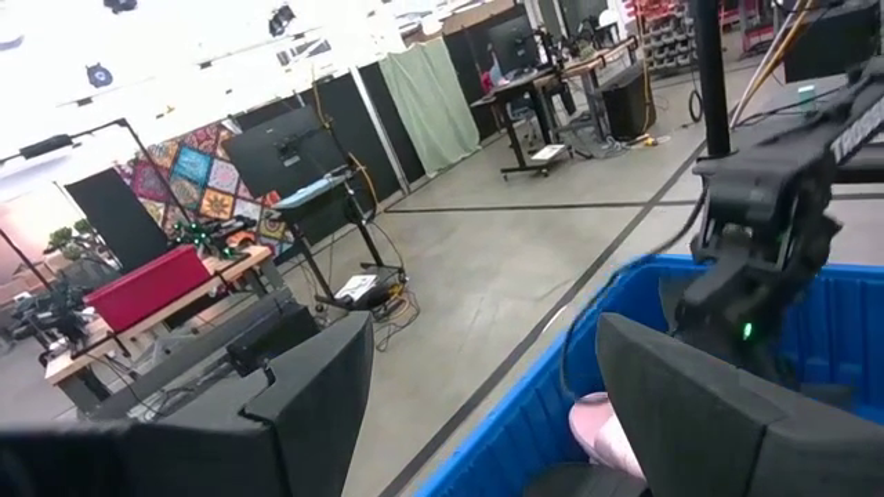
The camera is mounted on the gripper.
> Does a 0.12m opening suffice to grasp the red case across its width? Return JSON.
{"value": false}
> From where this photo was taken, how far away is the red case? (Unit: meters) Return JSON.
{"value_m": 2.4}
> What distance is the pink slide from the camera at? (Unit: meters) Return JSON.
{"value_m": 0.5}
